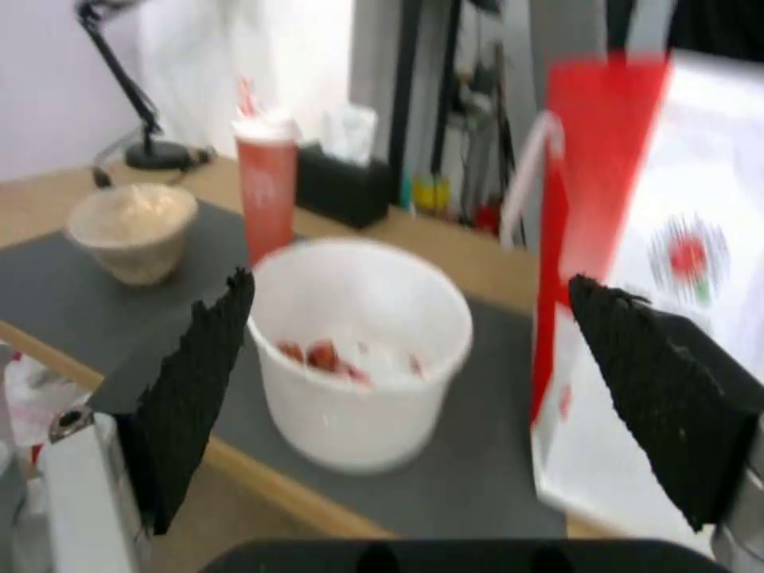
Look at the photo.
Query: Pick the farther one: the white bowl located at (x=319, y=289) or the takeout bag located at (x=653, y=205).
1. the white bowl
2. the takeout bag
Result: 1. the white bowl
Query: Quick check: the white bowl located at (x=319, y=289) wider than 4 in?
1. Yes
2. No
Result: 1. Yes
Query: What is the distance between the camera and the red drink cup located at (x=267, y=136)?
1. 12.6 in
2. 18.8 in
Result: 2. 18.8 in
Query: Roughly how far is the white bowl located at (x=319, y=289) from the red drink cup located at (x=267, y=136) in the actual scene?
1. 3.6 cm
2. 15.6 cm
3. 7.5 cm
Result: 2. 15.6 cm
